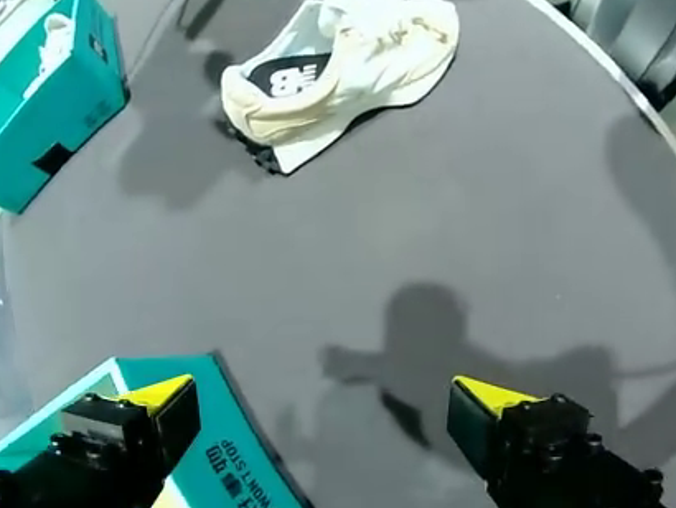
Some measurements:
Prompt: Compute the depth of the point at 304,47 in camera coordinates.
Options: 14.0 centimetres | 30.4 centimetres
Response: 30.4 centimetres

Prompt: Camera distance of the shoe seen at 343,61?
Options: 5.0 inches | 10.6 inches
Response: 10.6 inches

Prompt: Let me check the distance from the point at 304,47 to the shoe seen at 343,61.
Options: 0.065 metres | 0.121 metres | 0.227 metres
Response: 0.065 metres

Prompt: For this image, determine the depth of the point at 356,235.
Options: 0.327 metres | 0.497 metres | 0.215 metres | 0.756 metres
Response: 0.327 metres

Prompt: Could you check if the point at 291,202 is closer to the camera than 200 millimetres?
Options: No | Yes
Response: No

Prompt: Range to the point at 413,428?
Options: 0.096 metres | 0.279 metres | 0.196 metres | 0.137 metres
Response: 0.279 metres

